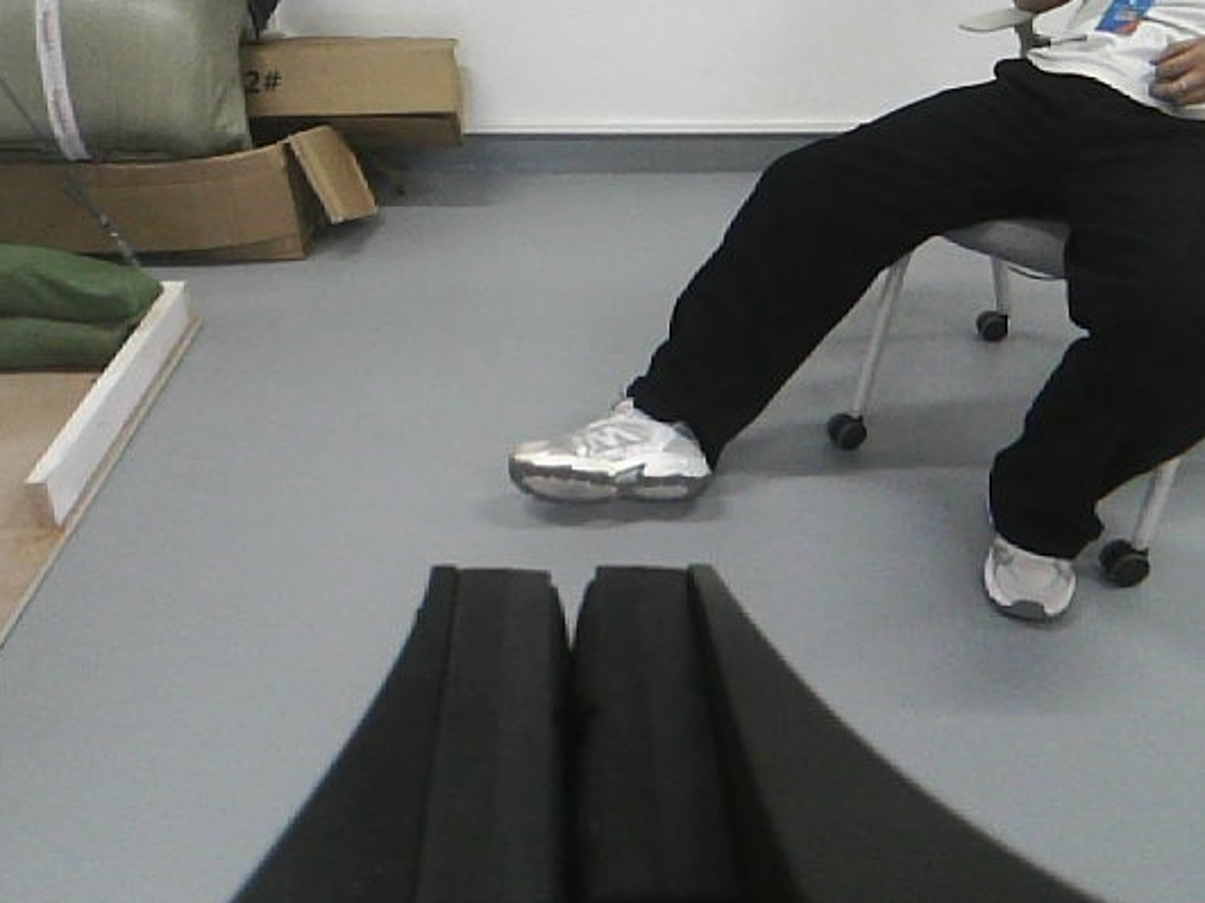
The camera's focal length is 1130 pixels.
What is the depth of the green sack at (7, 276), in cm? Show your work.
Real size ≈ 12.0 cm
Edges: (7, 313), (8, 245)
Size in pixels = √((8 − 7)² + (313 − 245)²) = 68 px
Distance = focal length × real size ÷ size in pixels = 1130 × 12.0 ÷ 68 = 199.4 cm
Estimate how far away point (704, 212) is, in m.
2.665
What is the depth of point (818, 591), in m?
1.488
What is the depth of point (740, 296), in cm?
159.2
